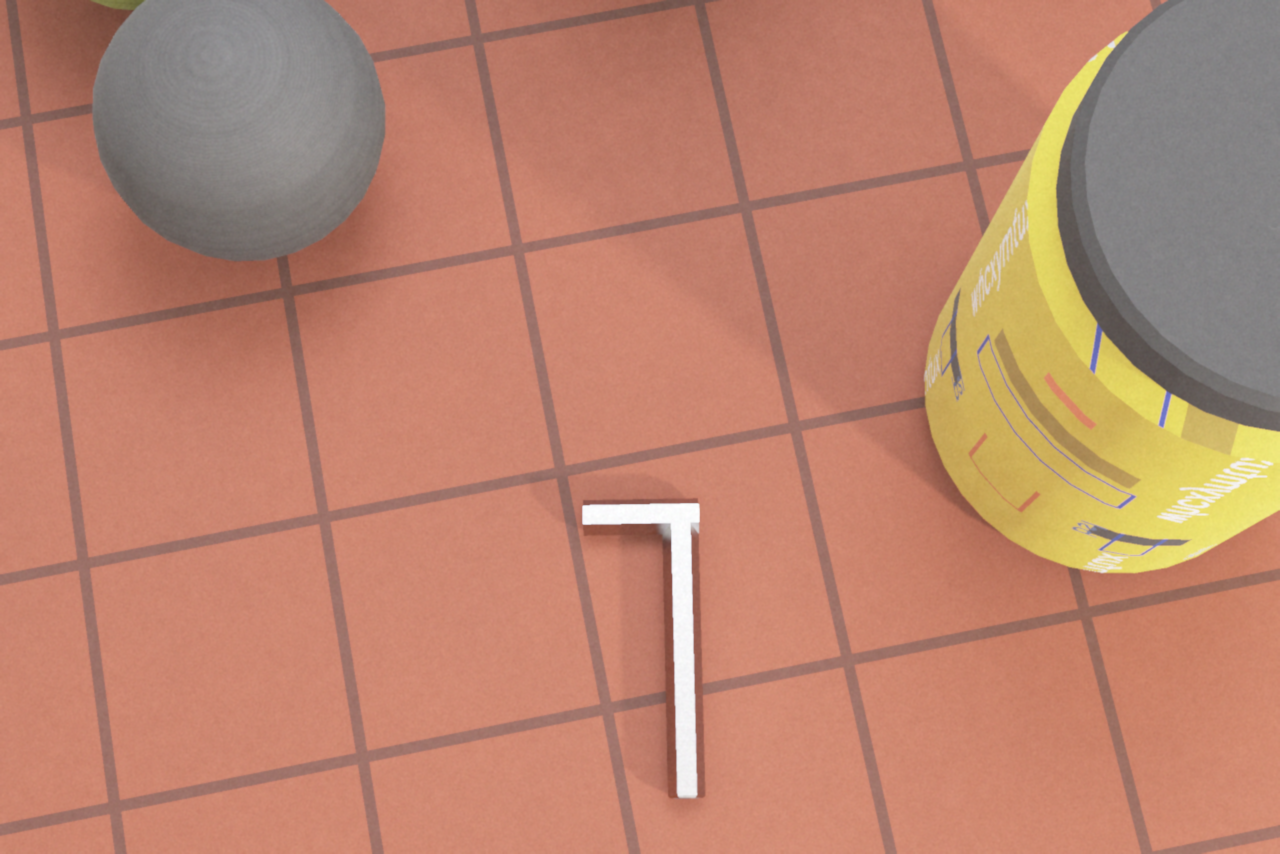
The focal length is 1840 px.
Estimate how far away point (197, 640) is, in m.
0.433
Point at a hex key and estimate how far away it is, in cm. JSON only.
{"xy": [677, 622], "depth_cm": 42.7}
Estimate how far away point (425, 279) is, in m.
0.455
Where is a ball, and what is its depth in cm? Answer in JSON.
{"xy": [239, 122], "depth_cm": 39.7}
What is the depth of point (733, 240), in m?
0.458
